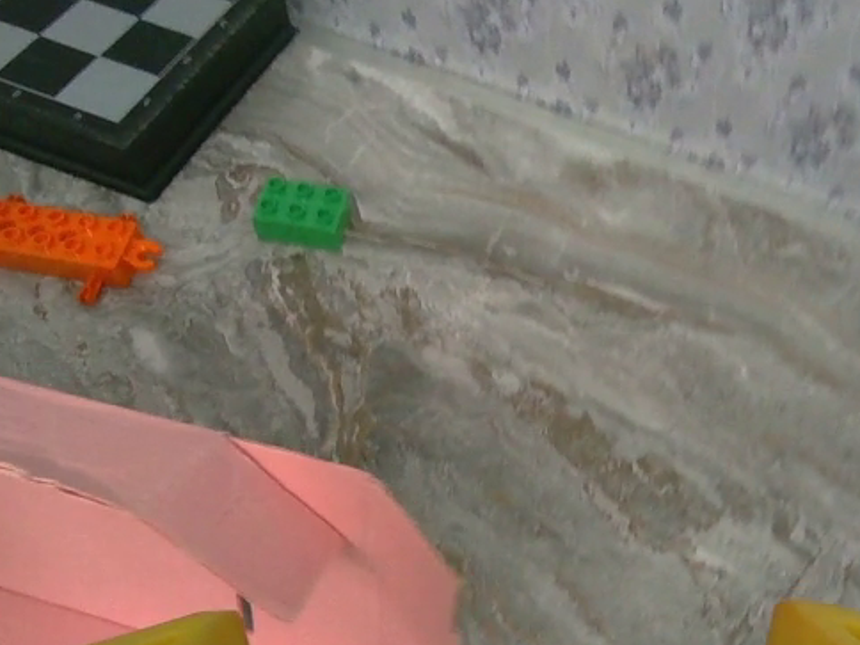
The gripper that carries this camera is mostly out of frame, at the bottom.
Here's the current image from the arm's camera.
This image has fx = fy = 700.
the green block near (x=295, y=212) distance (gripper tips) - 34 cm
